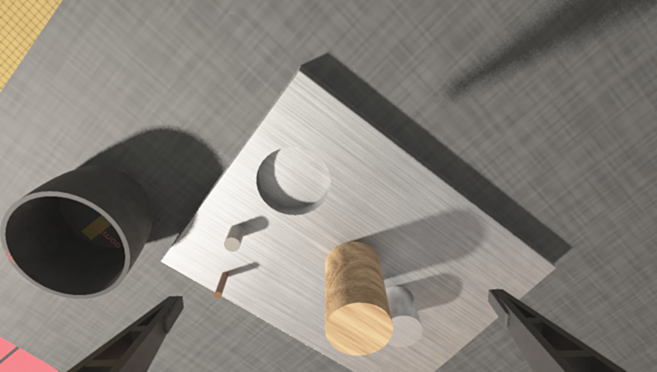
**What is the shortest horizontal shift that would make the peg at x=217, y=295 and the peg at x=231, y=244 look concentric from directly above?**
3.1 centimetres

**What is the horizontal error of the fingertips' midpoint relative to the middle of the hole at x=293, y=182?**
2.1 centimetres

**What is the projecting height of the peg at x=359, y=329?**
5.4 centimetres

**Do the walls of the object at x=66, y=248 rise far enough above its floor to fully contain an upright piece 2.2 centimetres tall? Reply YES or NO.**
YES

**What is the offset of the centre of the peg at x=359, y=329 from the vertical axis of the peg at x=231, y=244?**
7.1 centimetres

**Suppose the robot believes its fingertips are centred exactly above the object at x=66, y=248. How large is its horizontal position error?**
13.5 centimetres

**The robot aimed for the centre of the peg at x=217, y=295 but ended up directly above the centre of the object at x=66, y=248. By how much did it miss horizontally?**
7.9 centimetres

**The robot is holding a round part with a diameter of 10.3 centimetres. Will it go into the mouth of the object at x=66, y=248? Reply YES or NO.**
NO

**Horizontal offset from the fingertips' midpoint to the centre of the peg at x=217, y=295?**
8.6 centimetres

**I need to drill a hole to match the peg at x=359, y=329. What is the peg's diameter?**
3.3 centimetres

